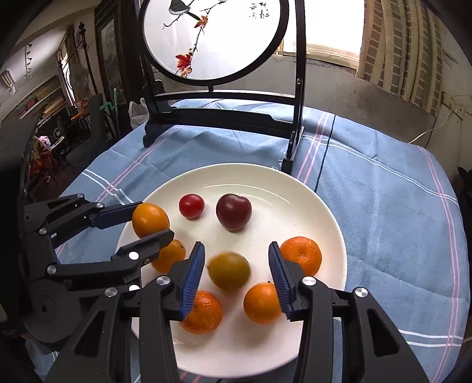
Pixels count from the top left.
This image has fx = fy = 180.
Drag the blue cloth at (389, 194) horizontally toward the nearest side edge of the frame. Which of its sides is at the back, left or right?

left

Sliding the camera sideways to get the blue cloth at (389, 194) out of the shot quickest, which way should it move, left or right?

left

